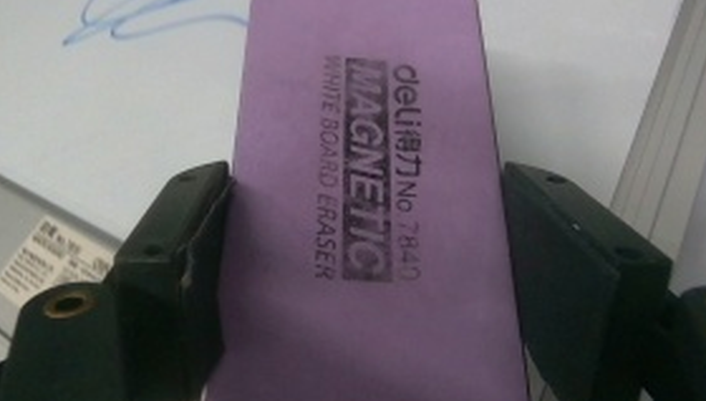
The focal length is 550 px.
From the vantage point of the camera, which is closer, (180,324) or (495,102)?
(180,324)

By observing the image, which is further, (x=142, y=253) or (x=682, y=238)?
(x=682, y=238)

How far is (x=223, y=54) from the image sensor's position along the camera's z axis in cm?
22.0

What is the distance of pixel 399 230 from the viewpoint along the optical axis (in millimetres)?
85

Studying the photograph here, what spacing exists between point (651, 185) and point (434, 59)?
0.277 ft

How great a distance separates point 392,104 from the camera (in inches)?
3.63

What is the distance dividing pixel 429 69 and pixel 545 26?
10.6 cm

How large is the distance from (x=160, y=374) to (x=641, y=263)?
0.060 metres

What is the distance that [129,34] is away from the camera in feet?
0.806

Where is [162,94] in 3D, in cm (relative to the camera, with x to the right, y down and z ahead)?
(-7.9, -4.4, 22.0)

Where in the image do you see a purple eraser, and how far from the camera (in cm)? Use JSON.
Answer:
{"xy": [361, 215], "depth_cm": 8.5}

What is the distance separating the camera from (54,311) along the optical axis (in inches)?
2.47

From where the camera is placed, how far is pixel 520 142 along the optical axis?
0.166 meters

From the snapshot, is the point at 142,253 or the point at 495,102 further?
the point at 495,102

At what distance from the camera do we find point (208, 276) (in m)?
0.076

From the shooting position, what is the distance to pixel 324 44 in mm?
95

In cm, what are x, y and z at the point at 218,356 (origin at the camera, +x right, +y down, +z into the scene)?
(-1.9, 2.2, 7.8)
